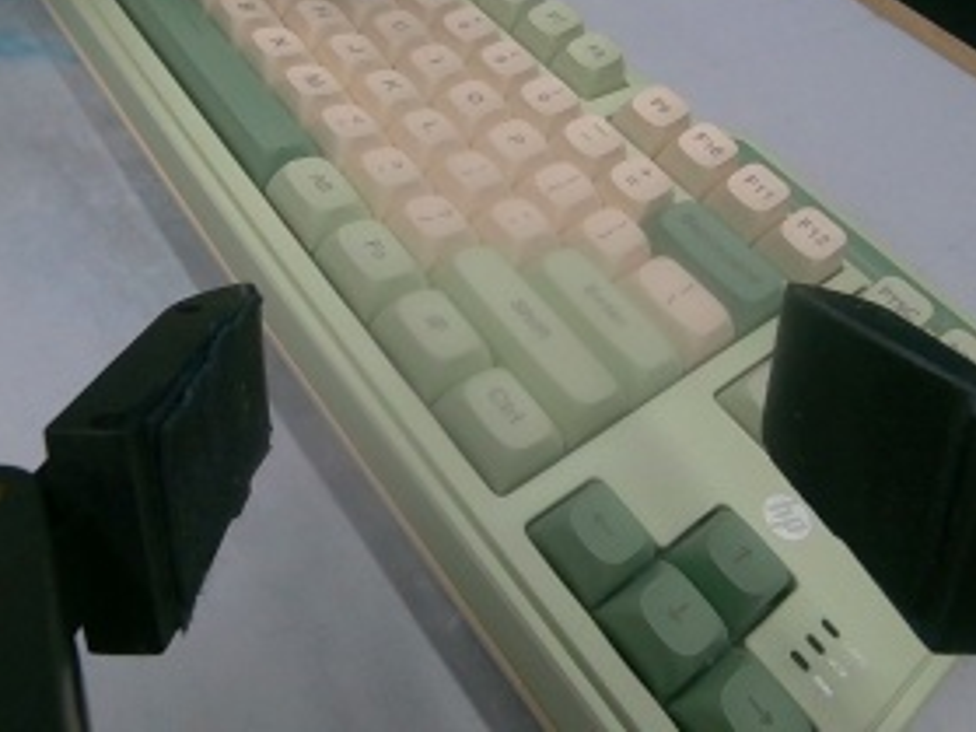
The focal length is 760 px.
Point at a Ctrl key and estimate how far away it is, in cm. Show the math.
Pixel: (501, 429)
Endpoints: (466, 382), (534, 472)
Size in pixels = sqrt((534 - 466)^2 + (472 - 382)^2) = 113 px
True size: about 2.2 cm
Depth = focal length * true size / size in pixels = 760 * 2.2 / 113 = 14.8 cm
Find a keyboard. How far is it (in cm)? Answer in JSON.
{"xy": [515, 239], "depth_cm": 18.1}
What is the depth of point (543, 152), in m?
0.203
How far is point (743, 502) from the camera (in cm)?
15.5
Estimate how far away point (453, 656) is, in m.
0.146
